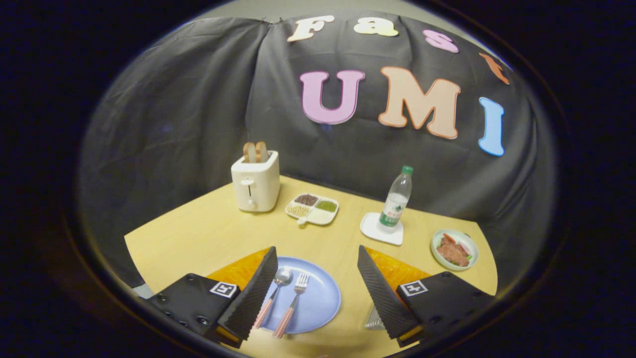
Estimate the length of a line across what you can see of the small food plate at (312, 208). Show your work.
Actual size: about 16.6 cm
Edge pixels: (288, 204), (334, 216)
Size in the image = sqrt((334 - 288)^2 + (216 - 204)^2) = 48 px
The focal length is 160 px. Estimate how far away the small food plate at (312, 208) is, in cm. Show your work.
Distance from the camera = focal length * actual size / size in the image = 160 * 16.6 / 48 = 55.3 cm
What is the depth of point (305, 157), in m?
0.799
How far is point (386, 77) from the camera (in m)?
0.471
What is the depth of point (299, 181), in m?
0.798
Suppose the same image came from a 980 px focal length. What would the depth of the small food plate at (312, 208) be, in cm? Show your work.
Distance from the camera = focal length * actual size / size in the image = 980 * 16.6 / 48 = 338.9 cm
